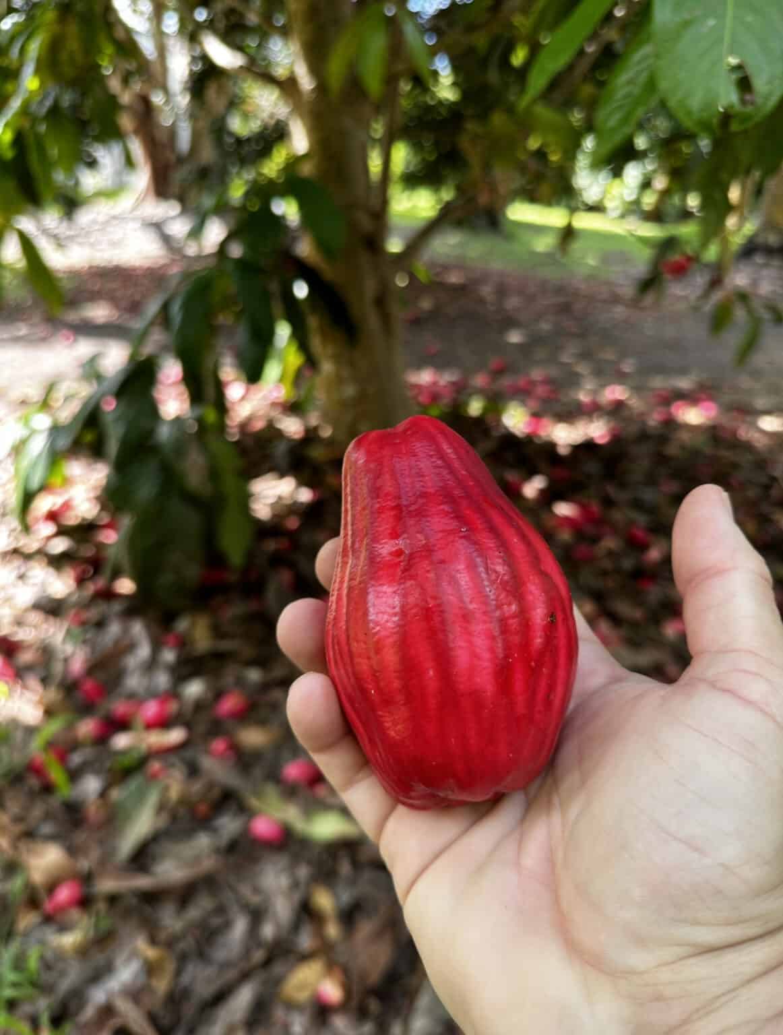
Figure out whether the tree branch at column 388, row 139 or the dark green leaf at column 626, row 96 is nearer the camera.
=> The dark green leaf.
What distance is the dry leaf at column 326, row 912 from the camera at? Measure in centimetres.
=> Roughly 125.4 centimetres.
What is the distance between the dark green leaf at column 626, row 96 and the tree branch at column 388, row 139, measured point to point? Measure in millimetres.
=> Roughly 815 millimetres.
